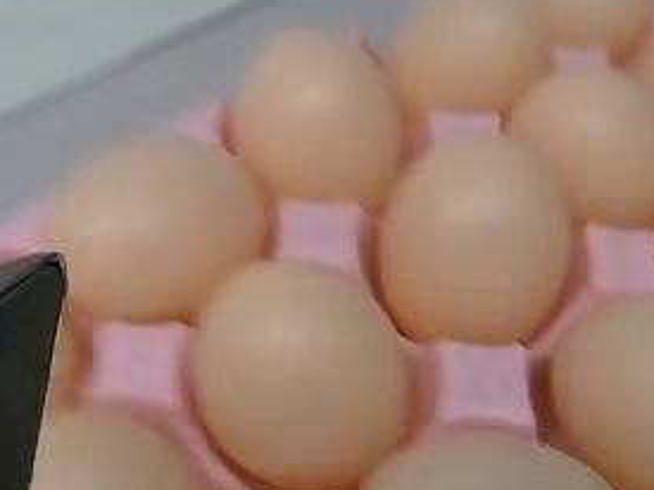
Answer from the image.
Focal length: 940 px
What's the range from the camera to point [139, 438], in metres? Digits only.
0.152
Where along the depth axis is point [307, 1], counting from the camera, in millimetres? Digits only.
301
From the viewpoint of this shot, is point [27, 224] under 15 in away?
Yes.
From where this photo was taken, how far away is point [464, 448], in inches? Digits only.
6.2
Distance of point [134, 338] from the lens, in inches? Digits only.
6.7
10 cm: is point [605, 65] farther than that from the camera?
Yes.
